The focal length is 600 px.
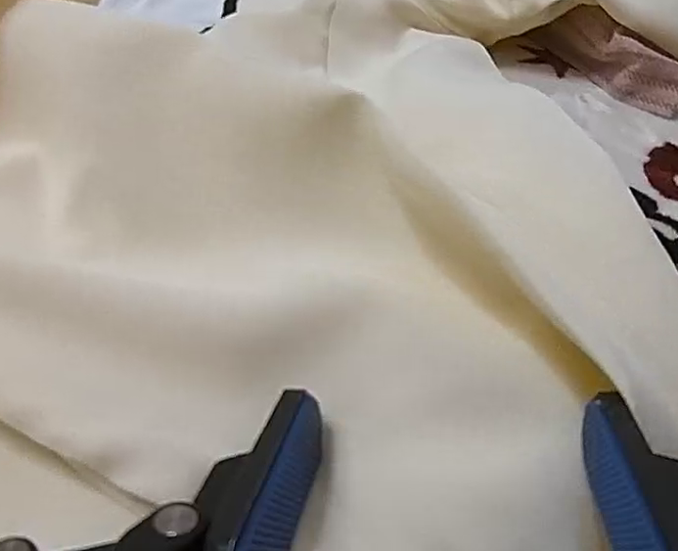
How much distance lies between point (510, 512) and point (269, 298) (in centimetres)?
7.0

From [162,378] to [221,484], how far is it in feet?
0.119

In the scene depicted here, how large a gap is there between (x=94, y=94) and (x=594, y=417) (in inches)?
6.30

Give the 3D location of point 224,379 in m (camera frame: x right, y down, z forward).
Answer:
(-0.025, 0.022, 0.124)

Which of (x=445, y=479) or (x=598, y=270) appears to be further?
(x=598, y=270)

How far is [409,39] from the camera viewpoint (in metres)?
0.284

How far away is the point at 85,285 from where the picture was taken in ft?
0.443

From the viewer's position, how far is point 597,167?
0.588 ft

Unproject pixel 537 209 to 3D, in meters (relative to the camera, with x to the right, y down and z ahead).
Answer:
(0.058, -0.019, 0.169)

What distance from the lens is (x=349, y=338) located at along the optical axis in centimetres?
13.3

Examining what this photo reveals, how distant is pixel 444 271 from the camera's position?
0.151m

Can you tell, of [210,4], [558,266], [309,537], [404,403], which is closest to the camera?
[309,537]

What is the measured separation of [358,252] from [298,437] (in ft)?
0.199

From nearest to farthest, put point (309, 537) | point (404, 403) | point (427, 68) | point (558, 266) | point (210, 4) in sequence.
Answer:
point (309, 537), point (404, 403), point (558, 266), point (427, 68), point (210, 4)

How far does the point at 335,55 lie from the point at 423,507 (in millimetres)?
220

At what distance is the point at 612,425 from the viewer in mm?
103

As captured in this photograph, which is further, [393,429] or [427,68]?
[427,68]

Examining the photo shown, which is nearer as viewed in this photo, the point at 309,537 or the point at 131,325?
the point at 309,537

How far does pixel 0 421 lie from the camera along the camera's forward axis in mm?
111

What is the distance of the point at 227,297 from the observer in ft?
0.454

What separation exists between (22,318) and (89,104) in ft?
0.231

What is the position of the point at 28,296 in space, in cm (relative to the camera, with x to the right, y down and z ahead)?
(-7.6, 0.6, 13.1)

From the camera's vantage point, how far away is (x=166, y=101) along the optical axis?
166 millimetres
